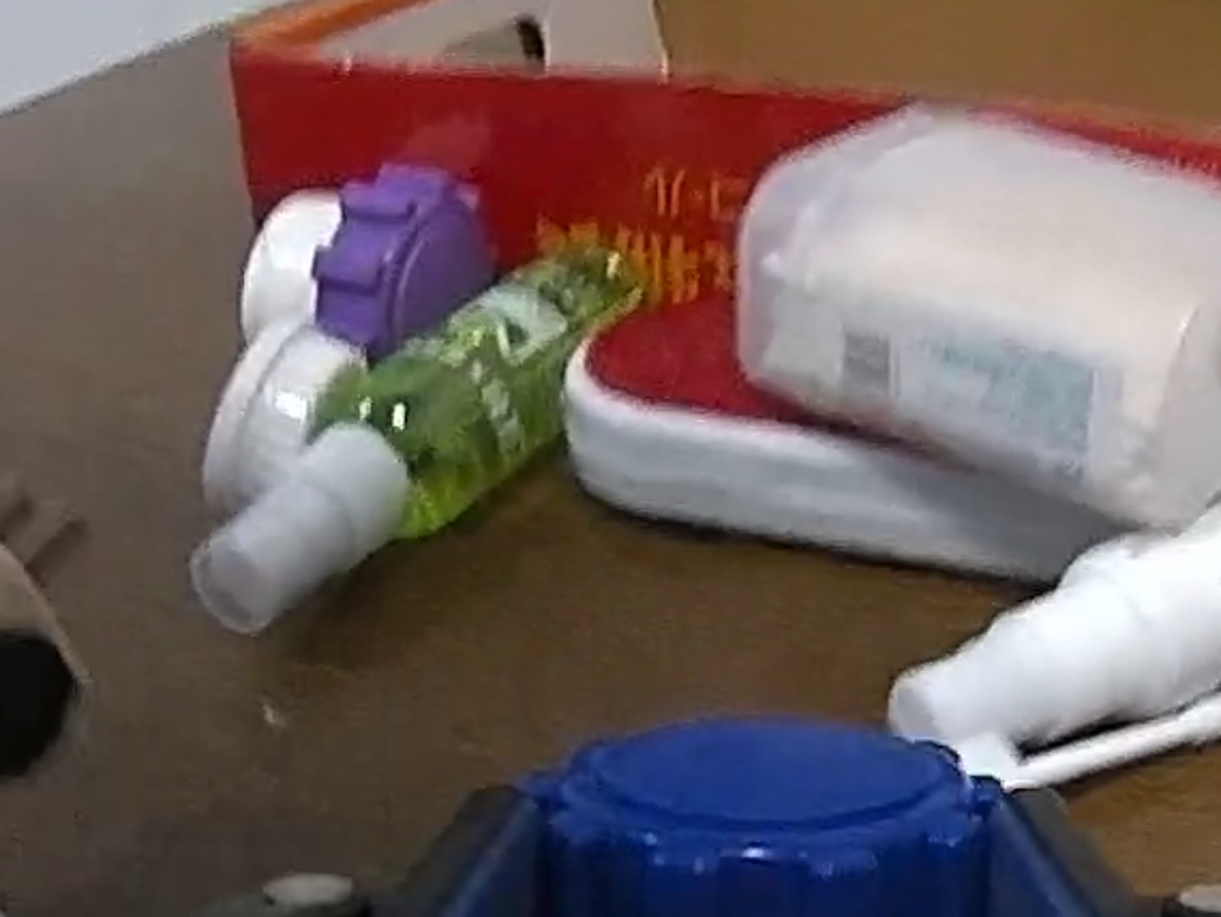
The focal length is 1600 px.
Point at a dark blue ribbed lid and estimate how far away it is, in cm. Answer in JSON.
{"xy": [774, 855], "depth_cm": 12.9}
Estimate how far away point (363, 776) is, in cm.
24.0
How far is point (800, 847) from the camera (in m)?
0.131
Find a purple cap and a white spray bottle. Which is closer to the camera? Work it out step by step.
Purple cap: pixel (399, 245), depth: about 31.9 cm
White spray bottle: pixel (1170, 598), depth: about 23.6 cm
Compare the depths: 23.6 < 31.9
Closer to the camera: white spray bottle
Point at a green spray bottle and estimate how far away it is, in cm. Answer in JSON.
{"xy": [442, 406], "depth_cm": 29.6}
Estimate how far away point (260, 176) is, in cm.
37.7
